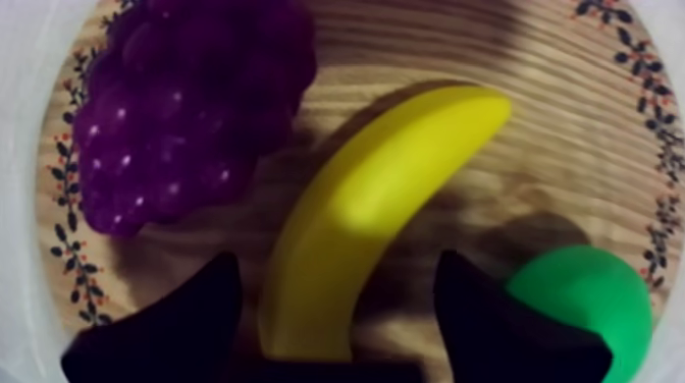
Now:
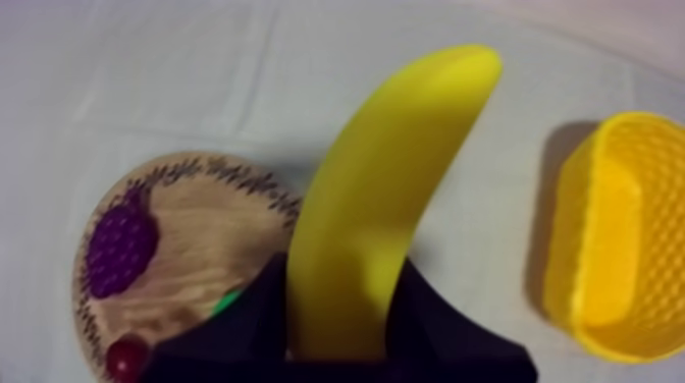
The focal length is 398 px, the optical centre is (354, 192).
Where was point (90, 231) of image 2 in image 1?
[87, 47]
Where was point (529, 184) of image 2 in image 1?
out of view
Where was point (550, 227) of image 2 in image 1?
out of view
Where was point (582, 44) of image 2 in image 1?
out of view
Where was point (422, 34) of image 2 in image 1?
out of view
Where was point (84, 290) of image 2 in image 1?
[63, 204]
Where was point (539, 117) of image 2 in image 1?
out of view
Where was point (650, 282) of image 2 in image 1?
out of view
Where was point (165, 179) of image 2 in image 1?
out of view
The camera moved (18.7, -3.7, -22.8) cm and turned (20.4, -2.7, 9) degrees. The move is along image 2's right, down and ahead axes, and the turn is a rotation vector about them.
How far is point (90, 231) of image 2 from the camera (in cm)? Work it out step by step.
Match in image 1: (87, 47)
Lens distortion: too large to triangulate
Estimated depth ≈ 36.8 cm
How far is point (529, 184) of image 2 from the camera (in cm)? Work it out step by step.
Match in image 1: out of view, so can't triangulate
Estimated depth ≈ 38.1 cm
